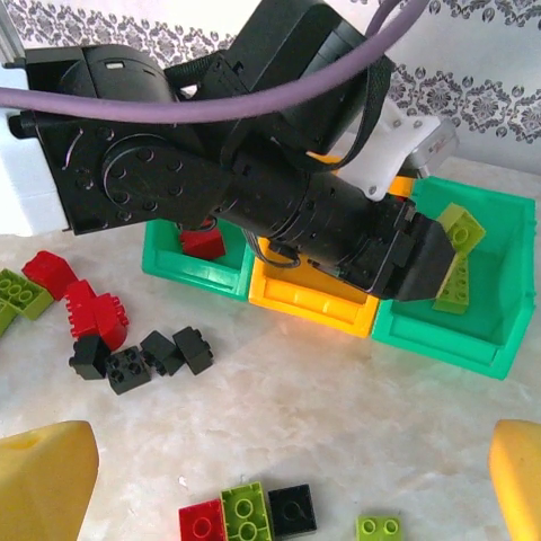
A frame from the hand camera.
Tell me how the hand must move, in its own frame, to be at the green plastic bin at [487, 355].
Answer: 7 inches to the right; 6 inches down; 10 inches forward
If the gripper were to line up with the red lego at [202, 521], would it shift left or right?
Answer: left
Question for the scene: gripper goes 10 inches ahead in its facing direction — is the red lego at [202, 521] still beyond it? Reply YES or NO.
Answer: NO
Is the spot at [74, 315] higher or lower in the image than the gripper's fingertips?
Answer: higher
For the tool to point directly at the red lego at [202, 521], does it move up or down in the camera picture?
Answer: down
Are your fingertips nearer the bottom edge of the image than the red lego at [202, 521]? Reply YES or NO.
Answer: NO
